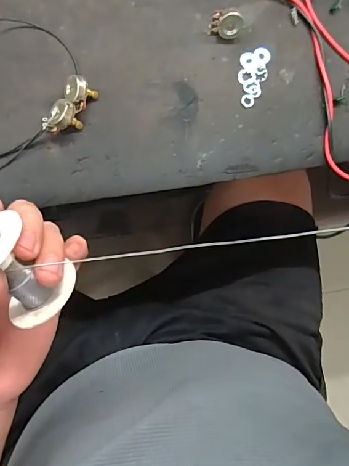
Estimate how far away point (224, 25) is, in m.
0.348
